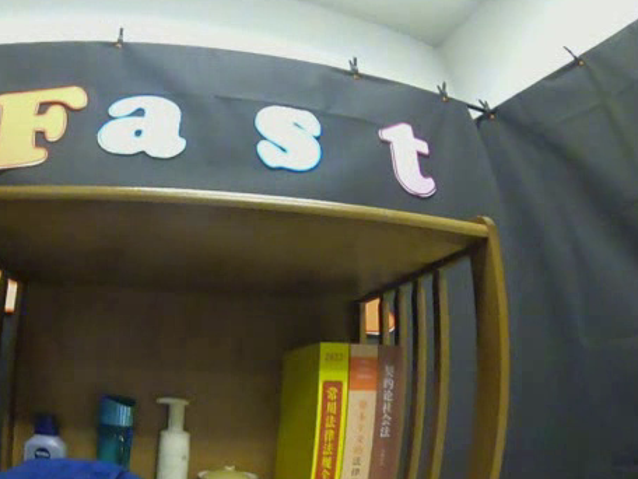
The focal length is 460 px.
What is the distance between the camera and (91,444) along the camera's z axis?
57.3 cm

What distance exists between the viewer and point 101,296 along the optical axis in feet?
2.148

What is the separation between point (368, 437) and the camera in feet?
1.829

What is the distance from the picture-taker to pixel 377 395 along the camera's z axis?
58.0 centimetres

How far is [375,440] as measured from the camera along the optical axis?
0.560 m

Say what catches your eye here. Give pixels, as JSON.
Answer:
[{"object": "wooden cabinet", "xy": [197, 360]}]

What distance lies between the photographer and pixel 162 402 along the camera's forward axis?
0.616 meters

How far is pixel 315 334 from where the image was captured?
2.498 ft
